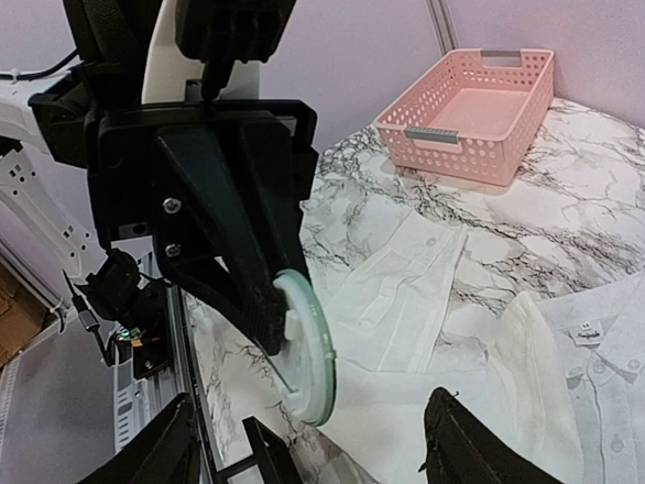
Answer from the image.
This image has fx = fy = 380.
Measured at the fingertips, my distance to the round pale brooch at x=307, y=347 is 0.026 m.
